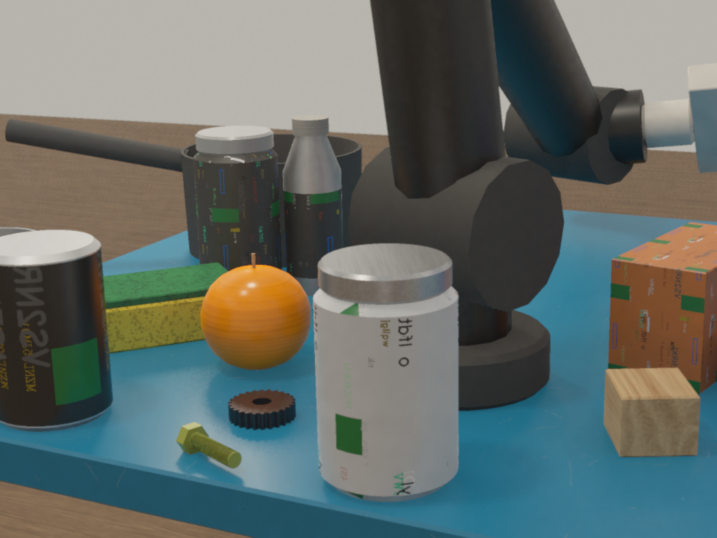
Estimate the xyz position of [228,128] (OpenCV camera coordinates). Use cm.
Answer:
(-10.6, -11.4, 100.3)

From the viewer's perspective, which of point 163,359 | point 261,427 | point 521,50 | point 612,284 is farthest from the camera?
point 521,50

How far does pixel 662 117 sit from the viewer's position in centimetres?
118.9

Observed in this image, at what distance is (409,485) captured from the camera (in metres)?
0.637

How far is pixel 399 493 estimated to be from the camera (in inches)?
25.08

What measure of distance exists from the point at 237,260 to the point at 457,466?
370 mm

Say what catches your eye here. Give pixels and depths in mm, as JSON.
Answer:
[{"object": "can", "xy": [52, 331], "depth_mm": 729}, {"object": "jar", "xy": [237, 196], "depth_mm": 970}]

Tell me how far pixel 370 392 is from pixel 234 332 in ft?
0.681

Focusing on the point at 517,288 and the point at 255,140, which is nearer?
the point at 517,288

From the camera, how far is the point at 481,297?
0.744 meters

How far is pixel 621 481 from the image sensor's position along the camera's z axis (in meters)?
0.662

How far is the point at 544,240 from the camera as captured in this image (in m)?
0.777

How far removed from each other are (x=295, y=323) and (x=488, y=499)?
0.224 metres

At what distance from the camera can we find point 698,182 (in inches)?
181.25

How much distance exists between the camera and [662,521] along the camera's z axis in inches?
24.25

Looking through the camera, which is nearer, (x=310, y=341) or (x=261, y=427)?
(x=261, y=427)

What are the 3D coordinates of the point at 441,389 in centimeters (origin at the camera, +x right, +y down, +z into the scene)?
(4.3, 6.2, 63.4)

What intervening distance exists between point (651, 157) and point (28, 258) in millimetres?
4661
